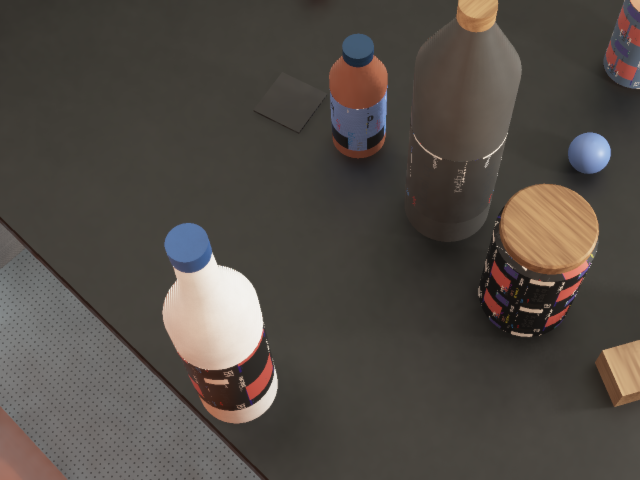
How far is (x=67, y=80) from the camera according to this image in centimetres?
109.1

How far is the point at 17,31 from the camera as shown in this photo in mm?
1127

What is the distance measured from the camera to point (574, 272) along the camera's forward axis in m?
0.808

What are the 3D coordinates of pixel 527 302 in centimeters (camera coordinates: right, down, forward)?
(18.5, 5.6, 85.1)

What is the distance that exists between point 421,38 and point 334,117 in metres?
0.186

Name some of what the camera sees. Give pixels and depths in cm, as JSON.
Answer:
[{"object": "ball", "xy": [589, 153], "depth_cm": 97.3}]

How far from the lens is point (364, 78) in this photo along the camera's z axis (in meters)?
0.920

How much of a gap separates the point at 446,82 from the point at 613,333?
12.86 inches

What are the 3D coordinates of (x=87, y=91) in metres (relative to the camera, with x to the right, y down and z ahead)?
(-0.264, -0.169, 1.083)

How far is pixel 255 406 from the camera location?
2.862ft

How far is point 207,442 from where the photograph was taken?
1720mm

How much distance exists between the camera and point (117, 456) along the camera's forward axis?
67.51 inches

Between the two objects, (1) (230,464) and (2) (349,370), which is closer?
(2) (349,370)

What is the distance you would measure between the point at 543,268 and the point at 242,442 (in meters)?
0.322

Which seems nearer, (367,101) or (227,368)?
(227,368)

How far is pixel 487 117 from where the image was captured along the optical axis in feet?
2.568

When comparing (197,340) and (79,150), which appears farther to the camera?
(79,150)

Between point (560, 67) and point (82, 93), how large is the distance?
54.1 cm
